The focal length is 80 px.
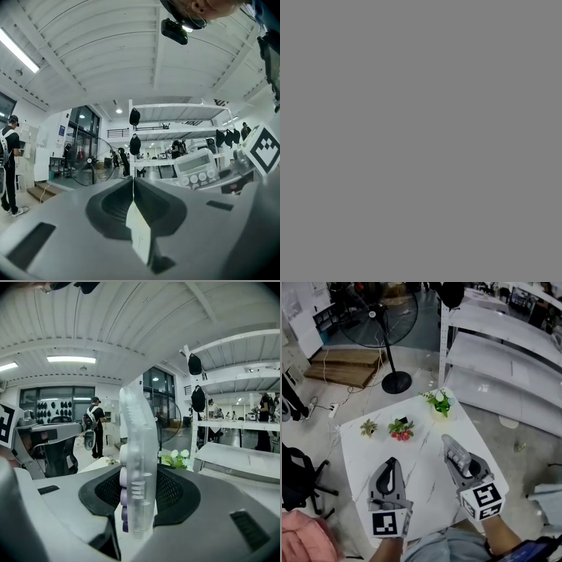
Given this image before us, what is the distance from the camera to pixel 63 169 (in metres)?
2.55

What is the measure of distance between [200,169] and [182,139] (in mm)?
1682

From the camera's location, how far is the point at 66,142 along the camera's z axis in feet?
10.08

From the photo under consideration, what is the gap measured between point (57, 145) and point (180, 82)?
15.938ft

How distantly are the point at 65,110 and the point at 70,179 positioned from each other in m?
2.51

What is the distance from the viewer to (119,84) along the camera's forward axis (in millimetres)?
1814

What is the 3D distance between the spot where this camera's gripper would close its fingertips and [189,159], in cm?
12.3

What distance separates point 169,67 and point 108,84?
4.926 ft

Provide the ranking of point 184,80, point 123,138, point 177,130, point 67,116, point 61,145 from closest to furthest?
point 177,130
point 184,80
point 61,145
point 67,116
point 123,138

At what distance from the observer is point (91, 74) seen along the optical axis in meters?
1.39

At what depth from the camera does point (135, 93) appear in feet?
6.39

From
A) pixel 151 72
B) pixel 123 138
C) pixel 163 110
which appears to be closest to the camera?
pixel 163 110

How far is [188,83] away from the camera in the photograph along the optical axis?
1825mm

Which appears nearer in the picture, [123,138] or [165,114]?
[165,114]

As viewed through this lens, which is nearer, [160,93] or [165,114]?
[165,114]

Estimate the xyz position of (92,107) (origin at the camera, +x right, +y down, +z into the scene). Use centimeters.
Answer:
(-357.9, -246.0, 545.3)

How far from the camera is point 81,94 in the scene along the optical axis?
172.6 centimetres

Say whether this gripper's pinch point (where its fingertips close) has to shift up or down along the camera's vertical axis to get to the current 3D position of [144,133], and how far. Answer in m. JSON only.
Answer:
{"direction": "up", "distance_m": 0.144}

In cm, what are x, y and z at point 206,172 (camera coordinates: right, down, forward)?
(14.5, 7.0, 14.8)

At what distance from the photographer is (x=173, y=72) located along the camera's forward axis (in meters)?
1.54

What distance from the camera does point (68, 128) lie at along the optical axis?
3435 mm

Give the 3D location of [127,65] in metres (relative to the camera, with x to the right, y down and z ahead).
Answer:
(-0.228, -1.556, 1.346)

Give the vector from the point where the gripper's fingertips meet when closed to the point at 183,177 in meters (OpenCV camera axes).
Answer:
(0.100, 0.033, 0.059)

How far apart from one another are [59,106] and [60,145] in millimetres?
1665

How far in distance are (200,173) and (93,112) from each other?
24.248 ft

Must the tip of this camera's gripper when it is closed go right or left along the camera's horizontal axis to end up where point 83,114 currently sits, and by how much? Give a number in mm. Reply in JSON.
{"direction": "left", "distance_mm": 3857}

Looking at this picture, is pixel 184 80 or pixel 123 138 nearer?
pixel 184 80
